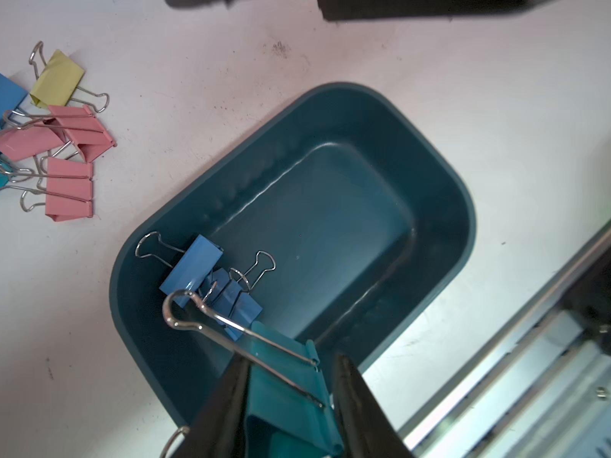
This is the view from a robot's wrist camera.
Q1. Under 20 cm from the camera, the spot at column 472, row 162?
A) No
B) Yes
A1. A

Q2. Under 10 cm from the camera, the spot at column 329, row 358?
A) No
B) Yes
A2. A

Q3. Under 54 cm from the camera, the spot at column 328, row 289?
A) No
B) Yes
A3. B

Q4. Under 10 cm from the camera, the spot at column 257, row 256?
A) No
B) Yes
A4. A

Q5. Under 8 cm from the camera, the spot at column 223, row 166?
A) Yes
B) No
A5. B

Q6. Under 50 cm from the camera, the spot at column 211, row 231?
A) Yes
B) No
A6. A

